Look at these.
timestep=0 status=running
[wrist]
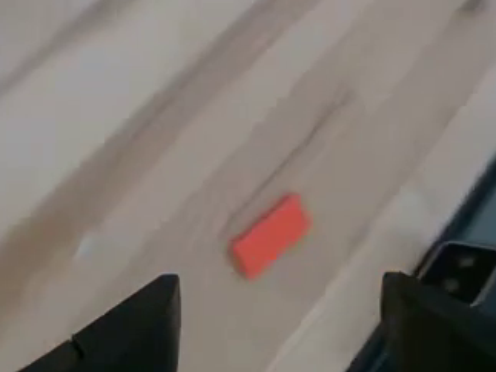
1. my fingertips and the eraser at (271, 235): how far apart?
0.145 m
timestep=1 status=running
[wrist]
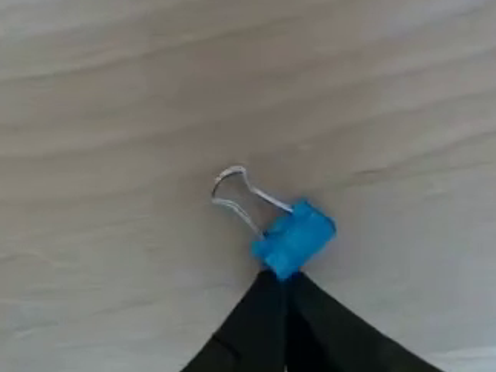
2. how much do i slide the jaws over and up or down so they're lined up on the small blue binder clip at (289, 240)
right: 0.001 m, then up: 0.016 m
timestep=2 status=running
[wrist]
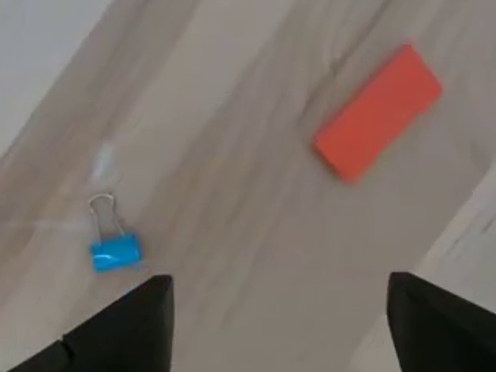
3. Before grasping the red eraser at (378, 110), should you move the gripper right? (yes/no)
yes
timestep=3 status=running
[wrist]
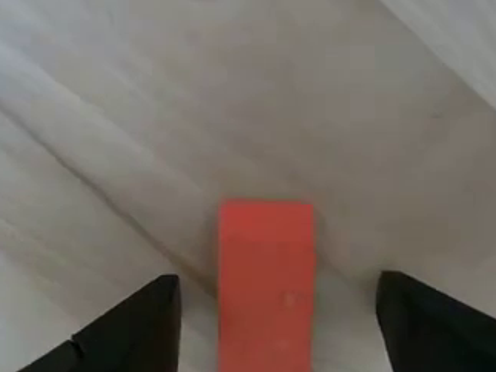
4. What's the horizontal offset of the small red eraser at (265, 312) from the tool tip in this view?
left: 0.004 m
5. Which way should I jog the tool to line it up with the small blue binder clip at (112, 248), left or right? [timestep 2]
left
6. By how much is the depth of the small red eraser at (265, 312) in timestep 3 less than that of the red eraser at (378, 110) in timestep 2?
0.076 m
